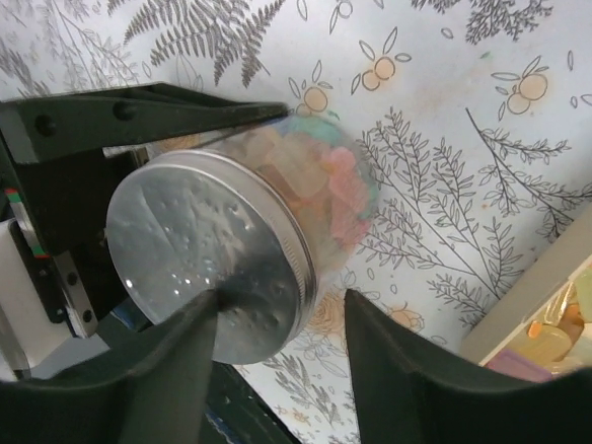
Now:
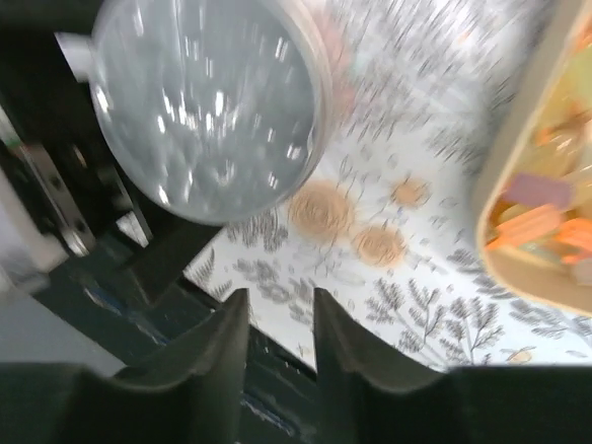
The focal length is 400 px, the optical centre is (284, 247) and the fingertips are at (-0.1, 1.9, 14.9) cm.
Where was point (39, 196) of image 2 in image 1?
[56, 291]
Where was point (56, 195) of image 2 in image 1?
[70, 291]
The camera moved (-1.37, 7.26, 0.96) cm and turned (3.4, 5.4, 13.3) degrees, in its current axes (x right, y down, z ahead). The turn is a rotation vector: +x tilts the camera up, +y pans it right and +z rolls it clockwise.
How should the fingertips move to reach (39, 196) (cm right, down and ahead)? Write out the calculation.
In image 1: (56, 291)
Lens distortion: small
With the camera's turn undone = (56, 291) rotated by (-3.4, -5.4, -13.3) degrees = (21, 378)
Disparity in y = 378 - 196 = 182 px
Pixels from centre = 378 - 247 = 131 px
Depth = (focal length × move down - pixels from centre × move ahead) / disparity = (400 × 7.26 - 131 × 0.96) / 182 = (2904 - 125.76) / 182 = 2778.24 / 182 = 15.3 cm
Right of the camera = (x - centre x) × depth / focal length = (39 - 284) × 15.3 / 400 = -9.4 cm
Down from the camera = (y - centre y) × depth / focal length = (196 - 247) × 15.3 / 400 = -2.0 cm
From the fingertips = (right, down, depth) - fingertips = (-9.4, -2.0, 15.3) - (-0.1, 1.9, 14.9) = (-9.3, -3.9, 0.4) cm
Would closing now pinch that exact spot? no
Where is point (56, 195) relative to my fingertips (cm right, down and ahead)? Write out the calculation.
In image 1: (70, 291)
Lens distortion: small
With the camera's turn undone = (70, 291) rotated by (-3.4, -5.4, -13.3) degrees = (36, 374)
Disparity in y = 374 - 195 = 179 px
Pixels from centre = 374 - 247 = 127 px
Depth = (focal length × move down - pixels from centre × move ahead) / disparity = (400 × 7.26 - 127 × 0.96) / 179 = (2904 - 121.92) / 179 = 2782.08 / 179 = 15.5 cm
Right of the camera = (x - centre x) × depth / focal length = (56 - 284) × 15.5 / 400 = -8.8 cm
Down from the camera = (y - centre y) × depth / focal length = (195 - 247) × 15.5 / 400 = -2.0 cm
From the fingertips = (right, down, depth) - fingertips = (-8.8, -2.0, 15.5) - (-0.1, 1.9, 14.9) = (-8.7, -3.9, 0.6) cm
Would closing now pinch that exact spot? no
